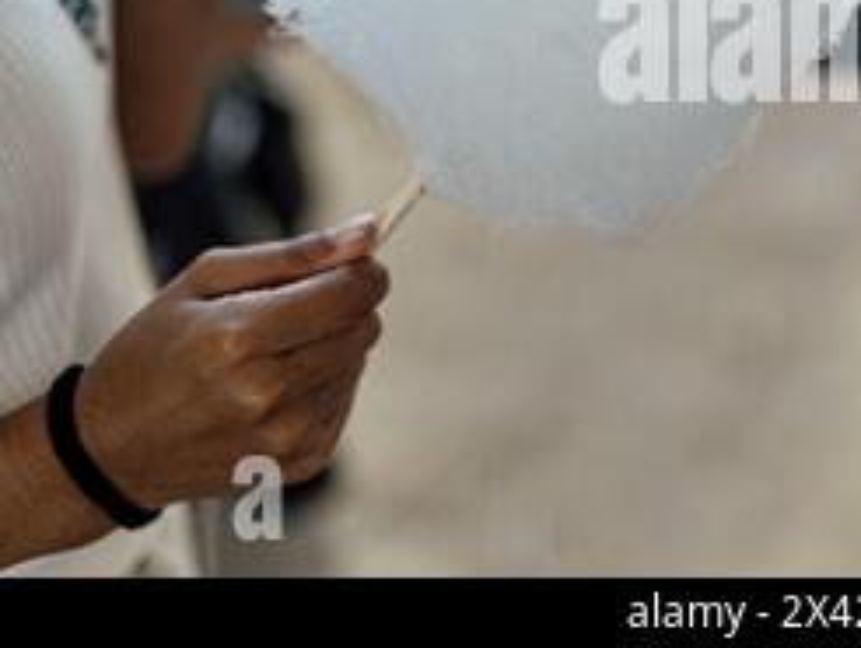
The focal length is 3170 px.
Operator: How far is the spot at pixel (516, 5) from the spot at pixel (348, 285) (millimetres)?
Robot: Around 136 millimetres, point to point.
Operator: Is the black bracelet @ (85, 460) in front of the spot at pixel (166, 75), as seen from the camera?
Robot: yes
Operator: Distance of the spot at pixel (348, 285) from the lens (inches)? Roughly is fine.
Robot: It's about 50 inches away.
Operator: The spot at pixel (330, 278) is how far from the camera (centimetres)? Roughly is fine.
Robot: It's 128 centimetres away.
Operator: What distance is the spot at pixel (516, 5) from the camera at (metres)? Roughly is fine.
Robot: It's 1.24 metres away.
